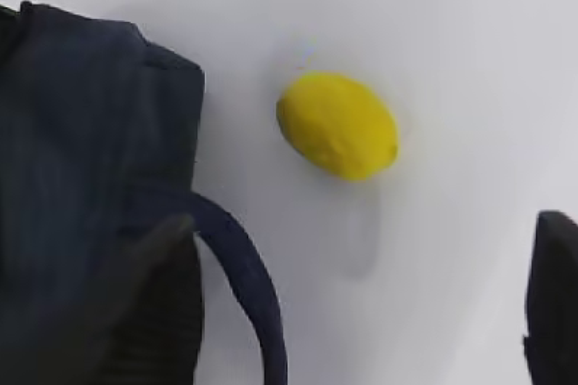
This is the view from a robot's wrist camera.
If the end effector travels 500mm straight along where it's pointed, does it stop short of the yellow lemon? No.
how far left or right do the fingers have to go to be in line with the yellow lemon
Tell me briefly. 8mm to the left, more or less.
